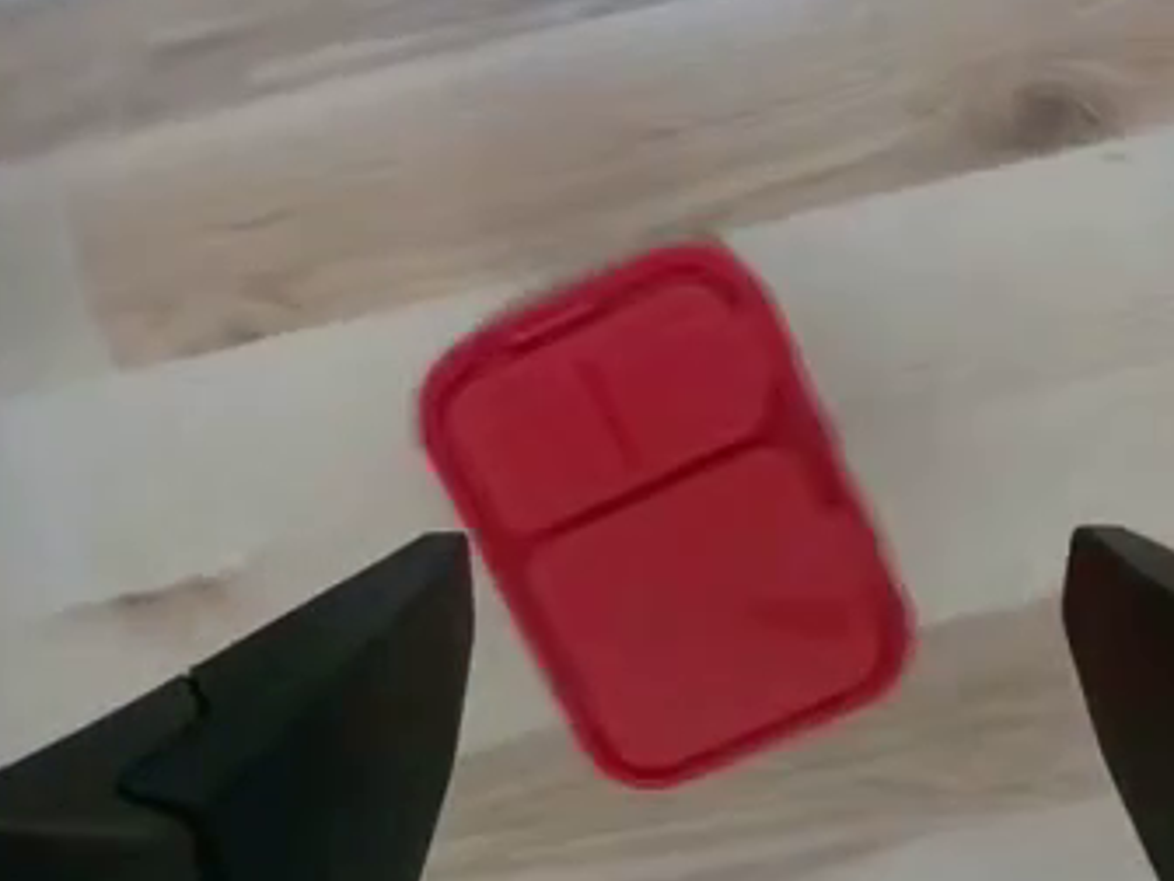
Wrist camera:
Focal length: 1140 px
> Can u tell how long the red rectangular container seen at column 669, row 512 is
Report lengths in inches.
2.6
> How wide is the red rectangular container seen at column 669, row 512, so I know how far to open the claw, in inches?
1.9
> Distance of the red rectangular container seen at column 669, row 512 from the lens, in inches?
5.6
